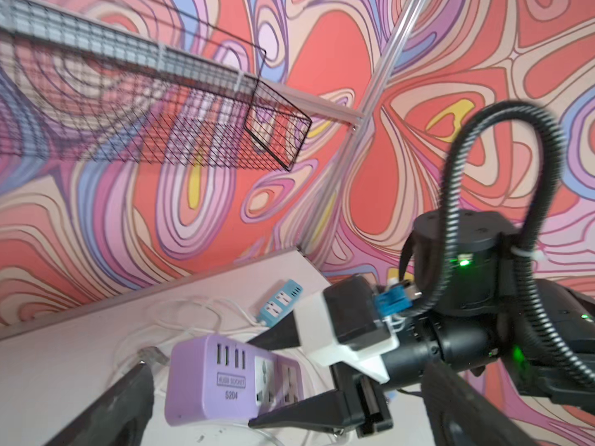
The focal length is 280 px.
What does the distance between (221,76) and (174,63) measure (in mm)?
78

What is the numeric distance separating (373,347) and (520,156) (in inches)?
25.51

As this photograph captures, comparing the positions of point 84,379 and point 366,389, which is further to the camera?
point 84,379

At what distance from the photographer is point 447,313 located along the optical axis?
8.79 inches

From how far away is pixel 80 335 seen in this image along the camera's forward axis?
0.477m

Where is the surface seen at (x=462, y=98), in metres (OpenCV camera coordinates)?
(0.383, -0.271, 0.660)

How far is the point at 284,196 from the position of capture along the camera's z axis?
814 millimetres

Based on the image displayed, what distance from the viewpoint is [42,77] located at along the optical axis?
0.335 metres

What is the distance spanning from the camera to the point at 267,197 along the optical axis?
0.768 metres

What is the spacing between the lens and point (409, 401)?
645 millimetres

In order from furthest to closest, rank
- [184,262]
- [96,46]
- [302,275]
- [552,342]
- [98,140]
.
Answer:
[302,275] > [184,262] > [98,140] > [96,46] > [552,342]

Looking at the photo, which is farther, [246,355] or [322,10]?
[322,10]

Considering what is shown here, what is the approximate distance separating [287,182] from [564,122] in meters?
0.597

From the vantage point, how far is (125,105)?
1.369 feet

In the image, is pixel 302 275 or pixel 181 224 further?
pixel 302 275

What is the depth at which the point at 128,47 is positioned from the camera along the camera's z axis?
342 mm

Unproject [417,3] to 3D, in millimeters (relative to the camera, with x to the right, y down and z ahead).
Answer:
(295, -506, 694)

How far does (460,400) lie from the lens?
0.247 ft

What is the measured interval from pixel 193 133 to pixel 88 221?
0.769ft

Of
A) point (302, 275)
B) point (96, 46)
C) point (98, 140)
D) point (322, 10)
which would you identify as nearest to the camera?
point (96, 46)

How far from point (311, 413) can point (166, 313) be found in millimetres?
481

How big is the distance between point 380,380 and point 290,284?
0.572 metres

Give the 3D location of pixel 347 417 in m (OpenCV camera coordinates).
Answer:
(0.034, 0.124, 0.190)
